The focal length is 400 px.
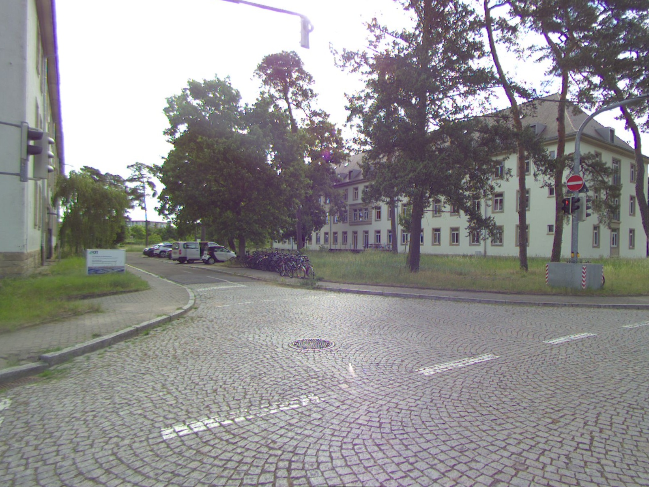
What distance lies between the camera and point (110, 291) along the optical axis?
13.3m

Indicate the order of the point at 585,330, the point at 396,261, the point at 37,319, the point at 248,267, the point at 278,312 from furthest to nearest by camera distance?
the point at 248,267 > the point at 396,261 > the point at 278,312 > the point at 37,319 > the point at 585,330

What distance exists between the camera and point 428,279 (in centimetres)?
1553

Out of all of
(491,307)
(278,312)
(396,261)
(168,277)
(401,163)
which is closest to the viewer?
(278,312)

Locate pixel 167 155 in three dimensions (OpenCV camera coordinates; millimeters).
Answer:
(-11397, -6151, 29839)

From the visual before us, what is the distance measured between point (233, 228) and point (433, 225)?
1195 inches

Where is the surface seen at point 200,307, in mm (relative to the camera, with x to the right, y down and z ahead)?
(-3202, 1598, 10548)

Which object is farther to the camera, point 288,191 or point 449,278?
point 288,191

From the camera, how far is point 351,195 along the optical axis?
6614 cm

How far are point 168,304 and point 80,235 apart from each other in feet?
94.2

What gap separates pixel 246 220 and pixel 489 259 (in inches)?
758

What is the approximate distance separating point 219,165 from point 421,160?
1483 centimetres

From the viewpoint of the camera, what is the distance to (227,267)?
25.7 meters

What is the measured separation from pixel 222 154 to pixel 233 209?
4723mm

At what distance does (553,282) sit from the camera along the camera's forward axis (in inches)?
562

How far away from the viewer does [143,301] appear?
1101 centimetres

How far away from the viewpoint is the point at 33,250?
19558 mm

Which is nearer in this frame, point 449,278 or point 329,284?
point 329,284

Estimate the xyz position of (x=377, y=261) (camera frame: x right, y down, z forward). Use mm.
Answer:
(3051, 1001, 22989)

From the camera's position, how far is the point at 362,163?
20.0 meters

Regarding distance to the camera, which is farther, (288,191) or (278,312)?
(288,191)

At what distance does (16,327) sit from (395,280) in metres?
11.7

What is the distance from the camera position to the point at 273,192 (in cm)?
2885
